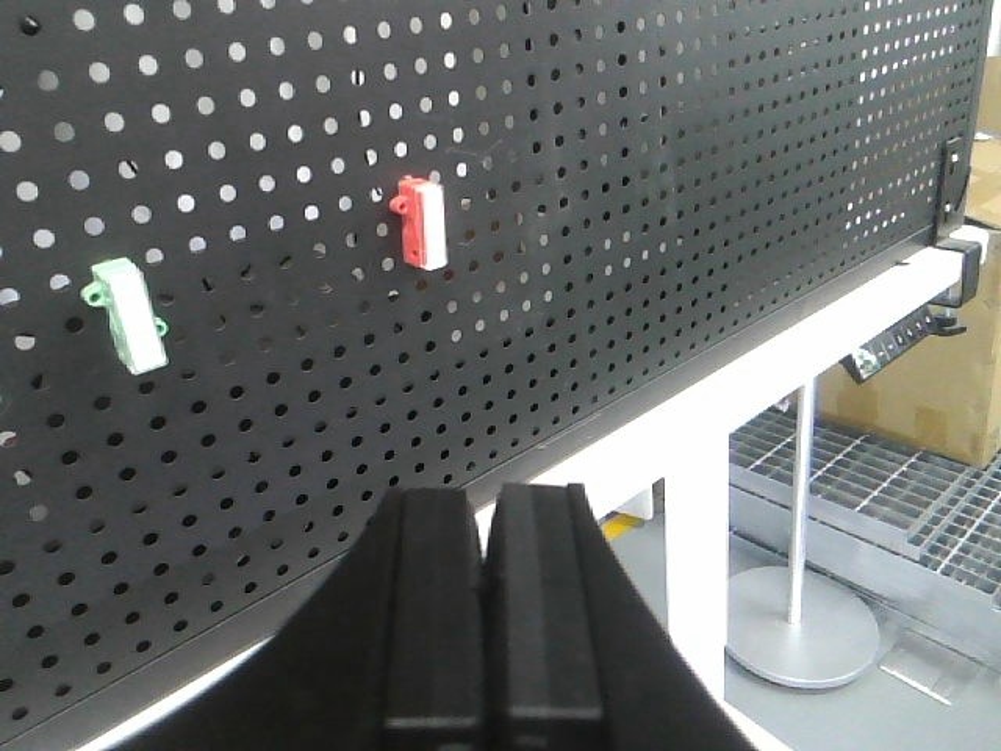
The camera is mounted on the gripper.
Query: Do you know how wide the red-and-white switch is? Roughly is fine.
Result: I'd say 2 centimeters.
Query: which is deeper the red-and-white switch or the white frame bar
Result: That's the white frame bar.
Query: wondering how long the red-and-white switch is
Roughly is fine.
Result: Estimated 4 centimeters.
